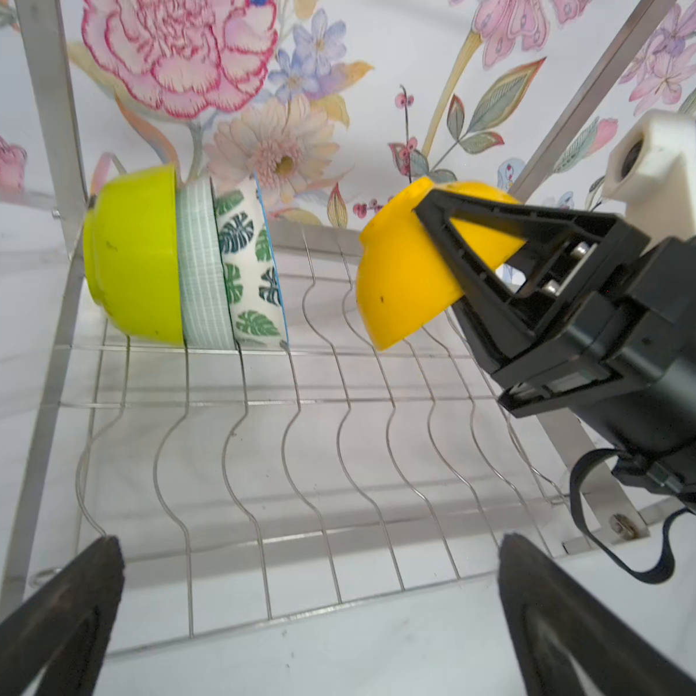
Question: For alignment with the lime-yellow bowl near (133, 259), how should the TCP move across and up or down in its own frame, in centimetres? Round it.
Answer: 10 centimetres to the left and 3 centimetres up

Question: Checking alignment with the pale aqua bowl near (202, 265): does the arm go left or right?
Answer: left

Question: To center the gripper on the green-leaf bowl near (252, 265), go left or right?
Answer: left

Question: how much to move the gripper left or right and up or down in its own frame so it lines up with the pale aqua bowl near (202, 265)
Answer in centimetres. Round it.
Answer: 6 centimetres to the left and 2 centimetres up

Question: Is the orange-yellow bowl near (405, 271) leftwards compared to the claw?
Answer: nope

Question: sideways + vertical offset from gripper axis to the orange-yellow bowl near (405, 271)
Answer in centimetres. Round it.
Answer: 5 centimetres to the right and 3 centimetres up

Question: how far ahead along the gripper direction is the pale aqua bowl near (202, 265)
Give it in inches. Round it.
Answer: 6 inches

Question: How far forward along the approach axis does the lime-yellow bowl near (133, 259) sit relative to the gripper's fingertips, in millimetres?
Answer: 150 millimetres

